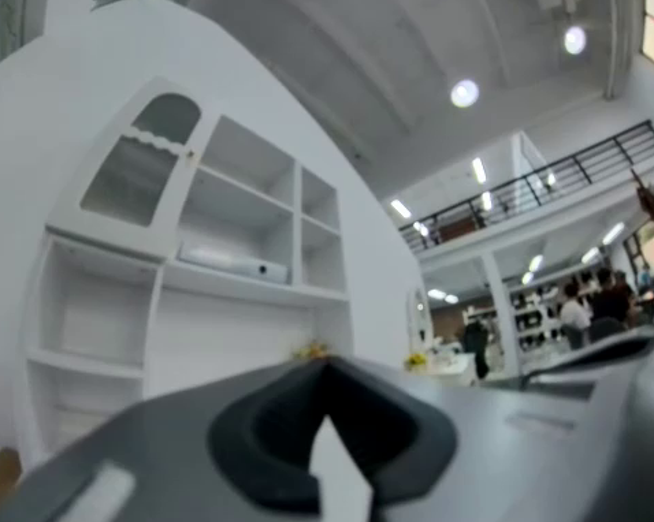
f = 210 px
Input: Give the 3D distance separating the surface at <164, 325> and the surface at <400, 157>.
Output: 260.4 inches.
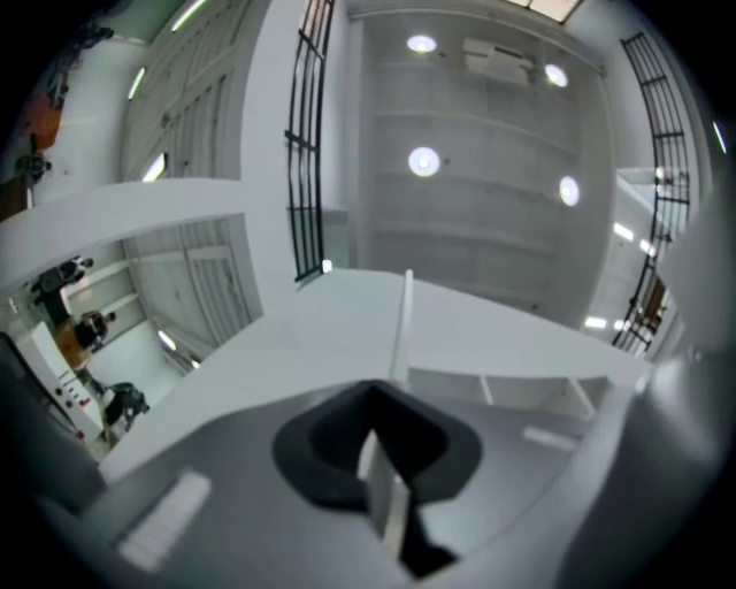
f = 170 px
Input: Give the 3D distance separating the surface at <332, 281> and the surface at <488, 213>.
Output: 168.7 inches.
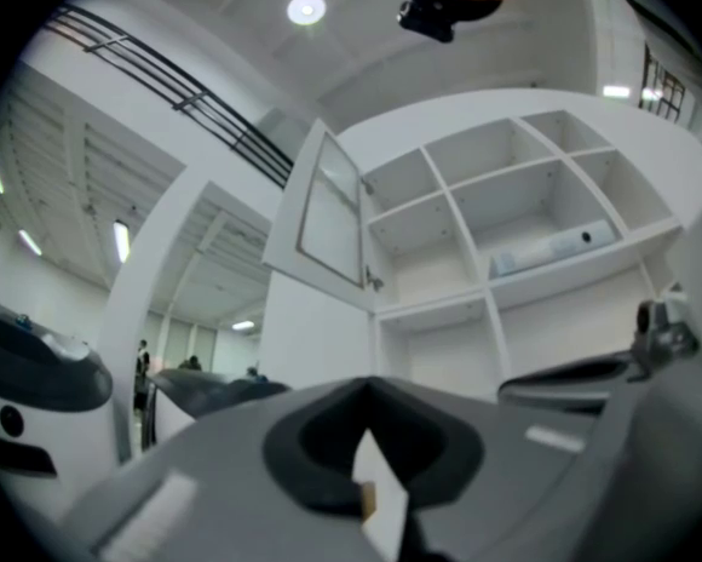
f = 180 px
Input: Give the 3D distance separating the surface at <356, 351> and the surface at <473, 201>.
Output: 27.3 inches.
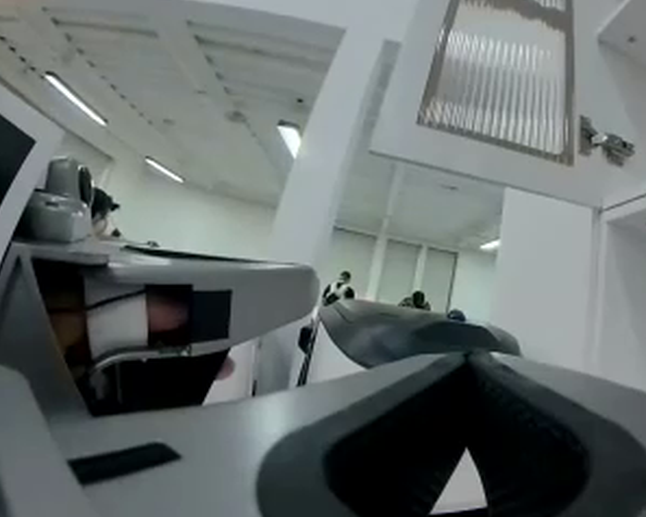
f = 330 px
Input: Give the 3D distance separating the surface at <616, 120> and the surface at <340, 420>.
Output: 20.1 inches.
